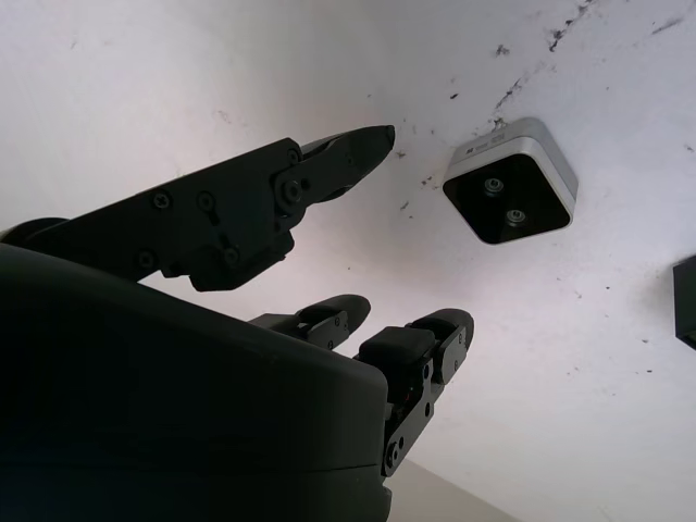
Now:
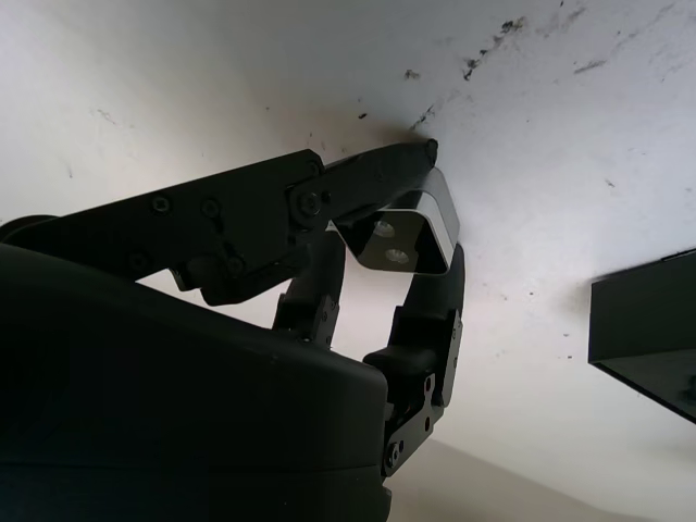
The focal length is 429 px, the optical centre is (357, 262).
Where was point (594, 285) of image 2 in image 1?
[676, 268]
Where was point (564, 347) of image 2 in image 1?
[643, 358]
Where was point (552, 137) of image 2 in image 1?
[631, 102]
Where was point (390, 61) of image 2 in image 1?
[484, 40]
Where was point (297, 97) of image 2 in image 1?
[397, 82]
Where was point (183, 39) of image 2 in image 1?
[307, 36]
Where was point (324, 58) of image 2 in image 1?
[426, 42]
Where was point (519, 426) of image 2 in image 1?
[589, 479]
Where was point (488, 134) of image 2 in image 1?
[569, 104]
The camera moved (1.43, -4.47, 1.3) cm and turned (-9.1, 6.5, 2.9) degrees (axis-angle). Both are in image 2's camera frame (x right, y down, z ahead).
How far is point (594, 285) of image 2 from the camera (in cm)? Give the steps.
Same point in image 1: (676, 268)
Lens distortion: small
Corrected for the turn = (676, 268) rotated by (9.1, -6.5, -2.9) degrees = (608, 187)
Disparity in y = 187 - 285 = -98 px
Pixels from centre = 187 - 262 = -75 px
Depth = (focal length * move down - pixels from centre * move ahead) / disparity = (429 * (-4.47) - (-75) * 1.3) / (-98) = (-1917.63 - (-97.5)) / (-98) = -1820.13 / (-98) = 18.6 cm
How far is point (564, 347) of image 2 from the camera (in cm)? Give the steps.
Same point in image 1: (643, 358)
Lens distortion: small
Corrected for the turn = (643, 358) rotated by (9.1, -6.5, -2.9) degrees = (575, 272)
Disparity in y = 272 - 347 = -75 px
Pixels from centre = 272 - 262 = 10 px
Depth = (focal length * move down - pixels from centre * move ahead) / disparity = (429 * (-4.47) - 10 * 1.3) / (-75) = (-1917.63 - 13) / (-75) = -1930.63 / (-75) = 25.7 cm
